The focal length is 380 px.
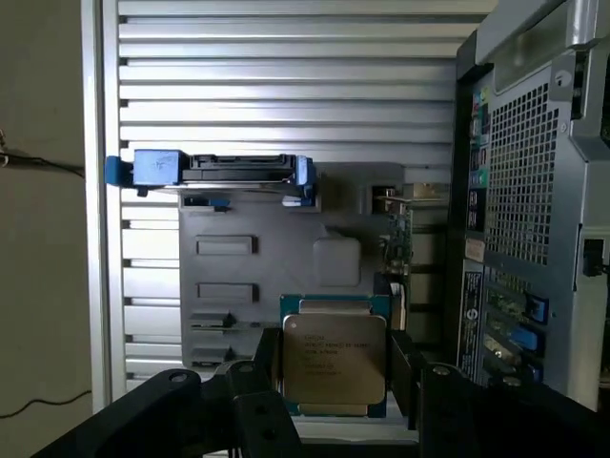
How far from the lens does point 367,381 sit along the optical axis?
13.5 centimetres

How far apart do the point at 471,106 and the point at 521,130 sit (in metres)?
0.089

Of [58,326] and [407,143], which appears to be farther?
[58,326]

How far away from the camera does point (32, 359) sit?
124.4cm

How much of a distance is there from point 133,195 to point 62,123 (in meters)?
1.058

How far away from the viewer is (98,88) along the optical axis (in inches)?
14.18

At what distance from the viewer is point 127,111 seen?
0.360 metres

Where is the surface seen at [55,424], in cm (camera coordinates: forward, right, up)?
(125.6, -84.2, -64.6)

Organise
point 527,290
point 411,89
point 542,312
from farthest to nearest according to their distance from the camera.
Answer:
point 411,89
point 527,290
point 542,312

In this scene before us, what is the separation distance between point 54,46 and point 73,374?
1.061 metres

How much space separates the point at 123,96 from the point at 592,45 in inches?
14.44

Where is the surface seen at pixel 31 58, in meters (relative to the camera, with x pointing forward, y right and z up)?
(1.174, -0.863, 0.553)

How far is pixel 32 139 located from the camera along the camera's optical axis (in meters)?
1.191

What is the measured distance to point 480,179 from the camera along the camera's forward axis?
0.310 m

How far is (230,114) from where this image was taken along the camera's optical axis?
0.357 m

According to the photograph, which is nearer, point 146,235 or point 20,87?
point 146,235

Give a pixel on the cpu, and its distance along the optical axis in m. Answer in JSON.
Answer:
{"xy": [334, 358], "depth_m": 0.135}

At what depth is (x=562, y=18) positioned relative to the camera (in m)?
0.202

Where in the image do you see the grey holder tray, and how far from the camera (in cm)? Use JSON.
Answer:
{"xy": [276, 248], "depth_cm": 35.6}
